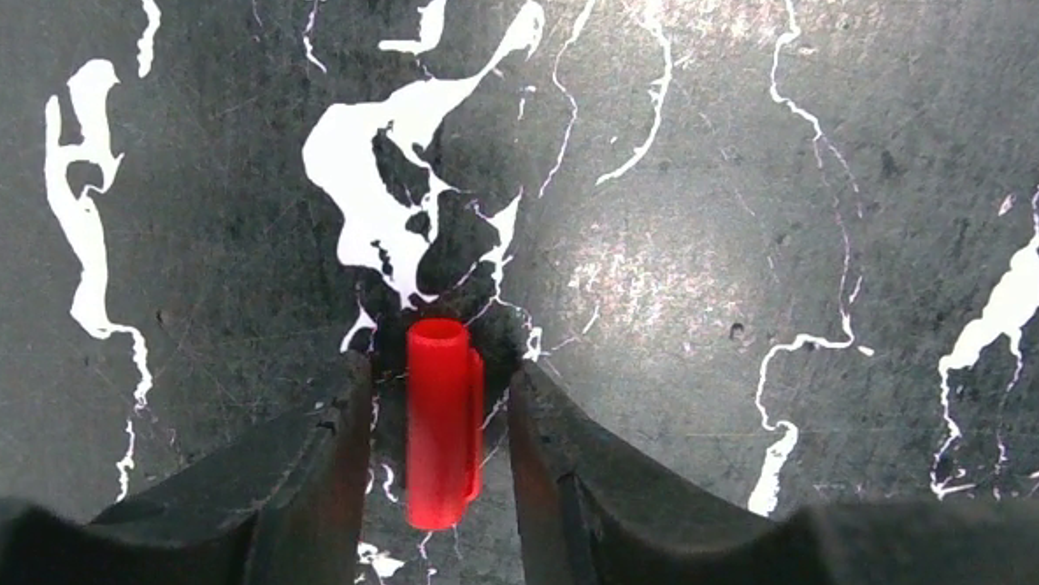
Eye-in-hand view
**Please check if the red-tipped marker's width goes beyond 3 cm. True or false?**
false

